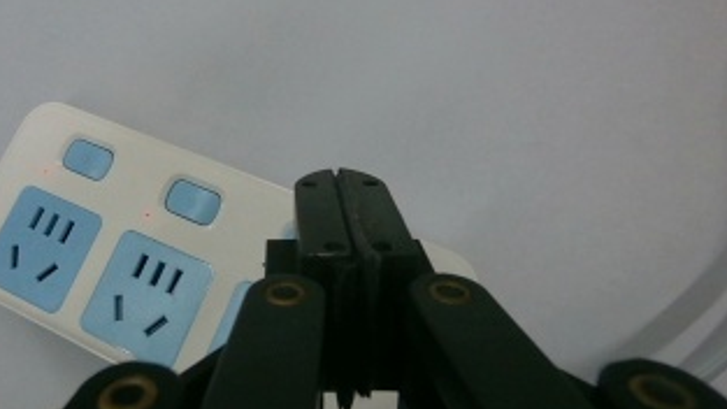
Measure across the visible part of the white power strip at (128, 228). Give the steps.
Actual size ≈ 6.9 cm
Edges: (72, 341), (169, 148)
Size in pixels = sqrt((169 - 72)^2 + (341 - 148)^2) = 216 px
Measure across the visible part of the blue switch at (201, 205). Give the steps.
Actual size ≈ 1.8 cm
Edges: (171, 192), (218, 213)
Size in pixels = sqrt((218 - 171)^2 + (213 - 192)^2) = 51 px
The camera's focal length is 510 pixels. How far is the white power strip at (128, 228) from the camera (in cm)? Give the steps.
Depth = focal length * actual size / size in pixels = 510 * 6.9 / 216 = 16.3 cm
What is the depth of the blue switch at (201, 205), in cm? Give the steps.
Depth = focal length * actual size / size in pixels = 510 * 1.8 / 51 = 18.0 cm
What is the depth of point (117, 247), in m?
0.165
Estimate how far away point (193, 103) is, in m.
0.212
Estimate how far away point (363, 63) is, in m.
0.206
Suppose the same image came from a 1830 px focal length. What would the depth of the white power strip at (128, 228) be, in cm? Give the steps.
Depth = focal length * actual size / size in pixels = 1830 * 6.9 / 216 = 58.5 cm
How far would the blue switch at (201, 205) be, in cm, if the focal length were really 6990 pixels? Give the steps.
Depth = focal length * actual size / size in pixels = 6990 * 1.8 / 51 = 246.7 cm
